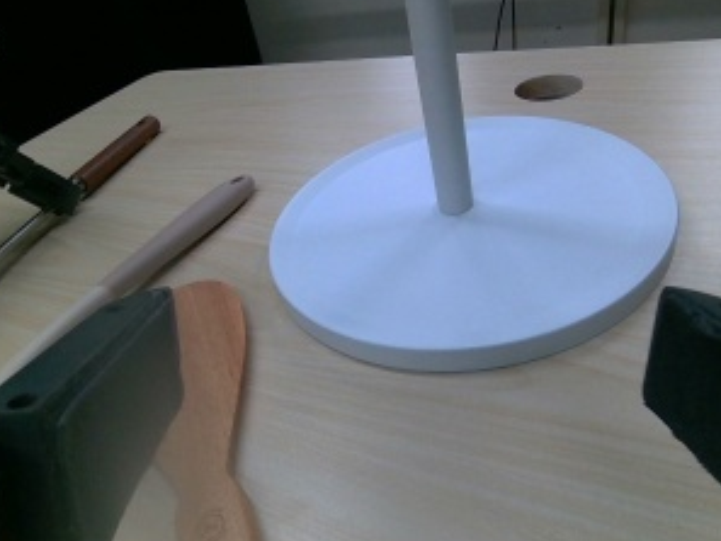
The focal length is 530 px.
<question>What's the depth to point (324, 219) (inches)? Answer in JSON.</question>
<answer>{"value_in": 11.8}</answer>
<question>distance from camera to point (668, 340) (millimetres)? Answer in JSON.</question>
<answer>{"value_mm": 89}</answer>
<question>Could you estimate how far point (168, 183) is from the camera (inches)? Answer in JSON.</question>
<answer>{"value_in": 16.4}</answer>
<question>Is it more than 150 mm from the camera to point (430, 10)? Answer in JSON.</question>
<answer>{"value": true}</answer>
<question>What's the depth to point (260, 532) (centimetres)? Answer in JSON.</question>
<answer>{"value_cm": 17.5}</answer>
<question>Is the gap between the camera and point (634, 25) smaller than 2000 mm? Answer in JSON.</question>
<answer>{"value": true}</answer>
